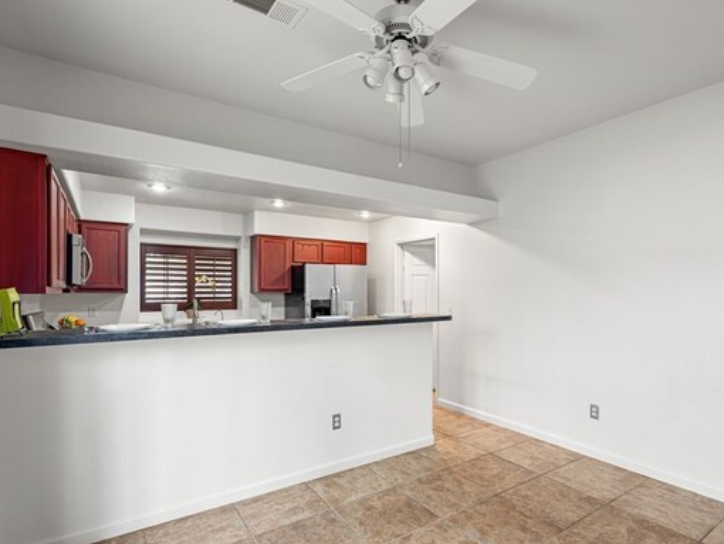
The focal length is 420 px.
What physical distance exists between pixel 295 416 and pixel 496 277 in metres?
2.42

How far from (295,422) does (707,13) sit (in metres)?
3.31

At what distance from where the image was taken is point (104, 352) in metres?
2.40

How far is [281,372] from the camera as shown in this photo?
2.91 m

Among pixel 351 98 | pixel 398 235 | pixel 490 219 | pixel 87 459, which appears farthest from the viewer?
pixel 398 235

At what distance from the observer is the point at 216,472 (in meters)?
2.66

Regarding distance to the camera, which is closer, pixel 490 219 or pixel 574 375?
pixel 574 375

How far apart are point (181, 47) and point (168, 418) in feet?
6.94

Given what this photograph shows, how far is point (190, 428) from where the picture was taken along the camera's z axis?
2607 millimetres

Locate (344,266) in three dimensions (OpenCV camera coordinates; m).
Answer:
(-0.23, -0.07, 6.07)

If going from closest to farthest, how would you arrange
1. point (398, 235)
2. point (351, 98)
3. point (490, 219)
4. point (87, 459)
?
point (87, 459) < point (351, 98) < point (490, 219) < point (398, 235)

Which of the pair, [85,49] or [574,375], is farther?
[574,375]

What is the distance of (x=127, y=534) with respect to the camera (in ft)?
7.78

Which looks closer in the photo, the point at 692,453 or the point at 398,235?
the point at 692,453

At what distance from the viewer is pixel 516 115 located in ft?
10.6

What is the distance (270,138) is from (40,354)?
2029 millimetres

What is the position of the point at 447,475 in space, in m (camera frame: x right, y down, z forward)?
(0.64, 1.50, 2.97)

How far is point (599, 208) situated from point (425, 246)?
2767mm

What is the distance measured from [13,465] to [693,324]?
4.10m

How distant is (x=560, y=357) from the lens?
354 centimetres

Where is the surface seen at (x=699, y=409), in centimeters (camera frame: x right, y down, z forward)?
(231, 94, 264)

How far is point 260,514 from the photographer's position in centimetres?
252

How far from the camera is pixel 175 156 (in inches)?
107
